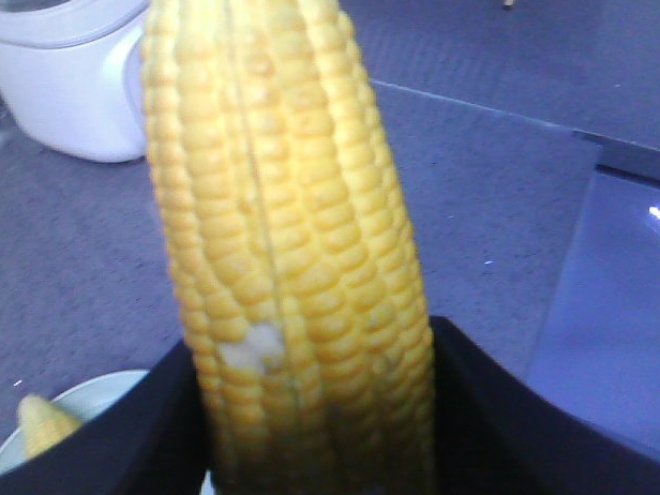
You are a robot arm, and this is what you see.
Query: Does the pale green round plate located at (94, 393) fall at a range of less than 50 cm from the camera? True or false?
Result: true
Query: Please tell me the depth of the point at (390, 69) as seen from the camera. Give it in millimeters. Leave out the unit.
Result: 690
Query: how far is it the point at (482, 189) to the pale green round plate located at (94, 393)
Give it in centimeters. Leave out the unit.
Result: 41.0
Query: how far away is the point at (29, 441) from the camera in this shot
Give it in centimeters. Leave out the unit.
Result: 38.6
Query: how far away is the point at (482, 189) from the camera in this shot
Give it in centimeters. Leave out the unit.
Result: 56.3
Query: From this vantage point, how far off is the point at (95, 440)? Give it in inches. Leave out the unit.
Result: 3.0
